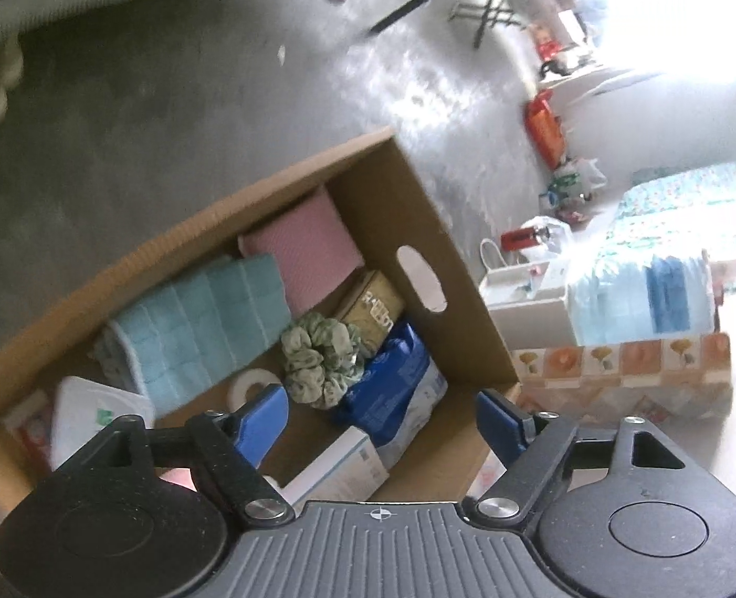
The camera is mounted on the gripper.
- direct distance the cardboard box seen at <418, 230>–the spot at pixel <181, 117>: 24.1 inches
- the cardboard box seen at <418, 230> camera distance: 13.4 inches
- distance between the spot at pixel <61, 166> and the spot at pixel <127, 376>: 21.7 inches
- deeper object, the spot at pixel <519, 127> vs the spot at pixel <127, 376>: The spot at pixel <519, 127>
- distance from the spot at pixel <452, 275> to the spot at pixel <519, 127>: 70.7 inches
